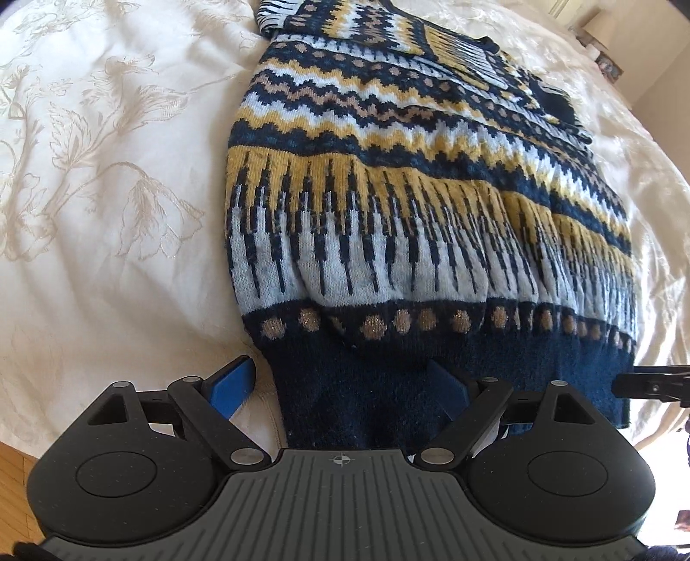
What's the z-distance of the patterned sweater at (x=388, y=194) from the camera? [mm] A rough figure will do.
162

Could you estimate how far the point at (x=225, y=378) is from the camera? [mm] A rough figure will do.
103

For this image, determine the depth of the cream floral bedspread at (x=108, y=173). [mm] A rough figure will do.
128

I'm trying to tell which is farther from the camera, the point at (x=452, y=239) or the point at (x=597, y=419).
point at (x=452, y=239)

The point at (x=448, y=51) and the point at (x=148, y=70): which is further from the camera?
point at (x=448, y=51)

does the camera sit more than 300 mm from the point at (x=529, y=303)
no

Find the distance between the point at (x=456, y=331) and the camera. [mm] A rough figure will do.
150

